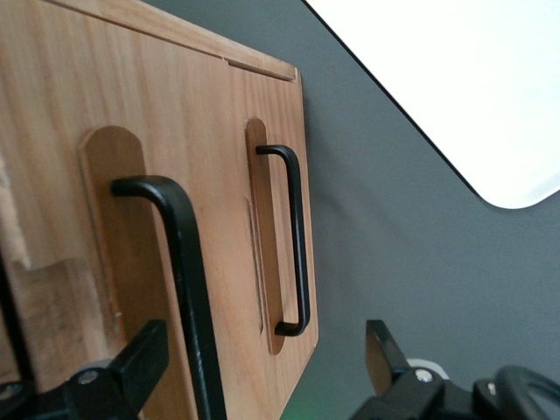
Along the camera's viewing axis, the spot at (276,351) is 31 cm out.
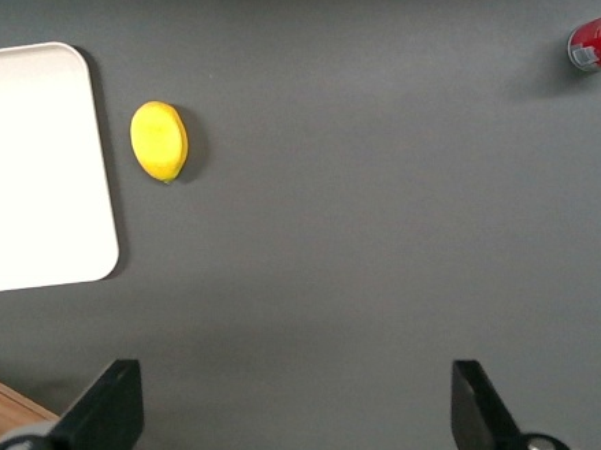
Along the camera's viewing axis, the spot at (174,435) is 67 cm out.
